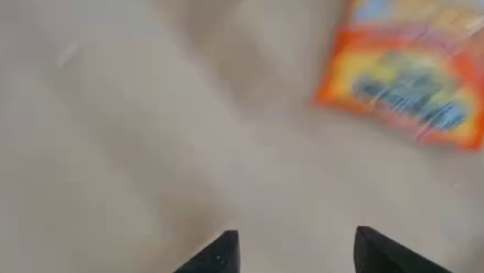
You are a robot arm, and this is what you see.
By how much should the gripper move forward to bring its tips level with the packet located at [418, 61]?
~179 millimeters
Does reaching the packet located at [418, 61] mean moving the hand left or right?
right
